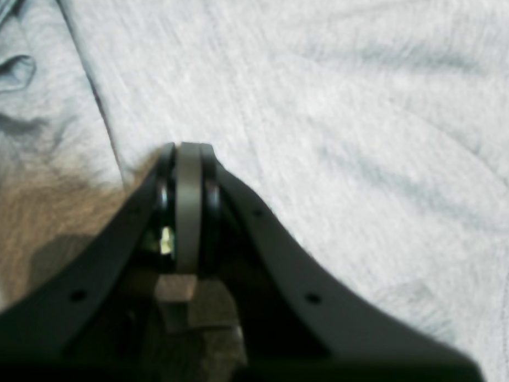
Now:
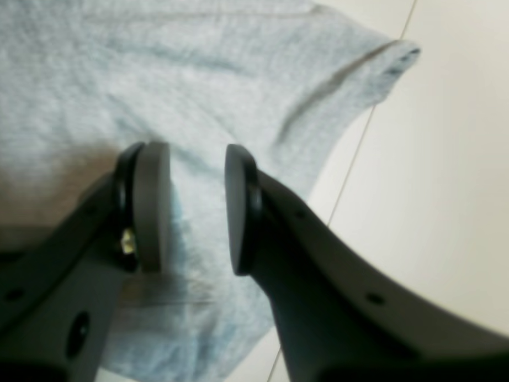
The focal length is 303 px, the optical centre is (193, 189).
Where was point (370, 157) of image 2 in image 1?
out of view
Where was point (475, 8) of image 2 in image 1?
out of view
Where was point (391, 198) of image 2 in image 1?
out of view
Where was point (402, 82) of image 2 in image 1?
out of view
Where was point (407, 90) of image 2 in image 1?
out of view
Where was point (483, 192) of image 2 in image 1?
out of view
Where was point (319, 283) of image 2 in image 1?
on the gripper
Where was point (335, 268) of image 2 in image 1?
on the gripper
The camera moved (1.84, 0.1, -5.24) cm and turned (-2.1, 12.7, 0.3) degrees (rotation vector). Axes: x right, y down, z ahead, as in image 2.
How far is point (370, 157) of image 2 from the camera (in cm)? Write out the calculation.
In image 1: out of view, so can't triangulate
Depth ≈ 21.5 cm
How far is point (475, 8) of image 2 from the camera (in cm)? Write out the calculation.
In image 1: out of view, so can't triangulate
Depth ≈ 24.3 cm
